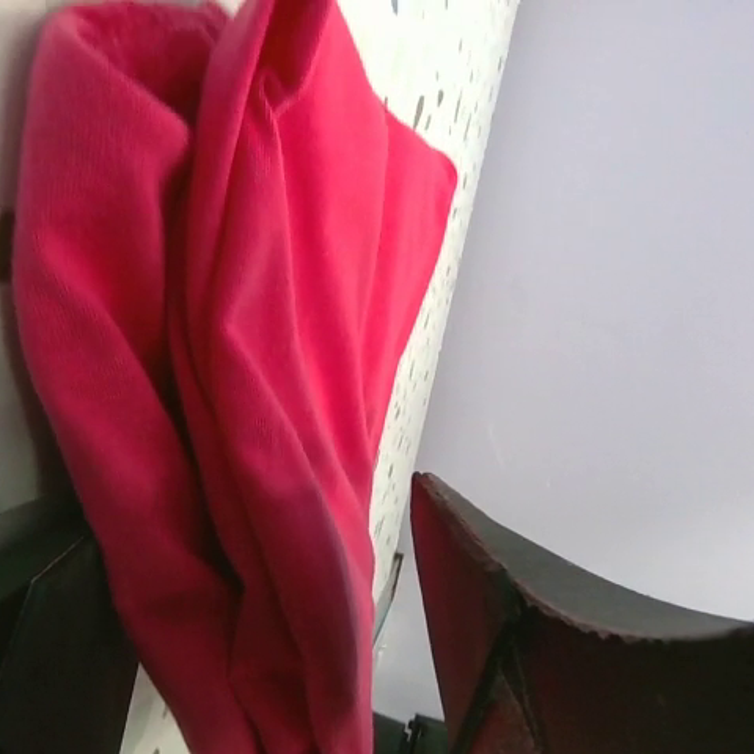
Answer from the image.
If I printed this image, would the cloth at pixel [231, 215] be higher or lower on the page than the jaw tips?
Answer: Higher.
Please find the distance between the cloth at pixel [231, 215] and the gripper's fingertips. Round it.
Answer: About 7 cm.
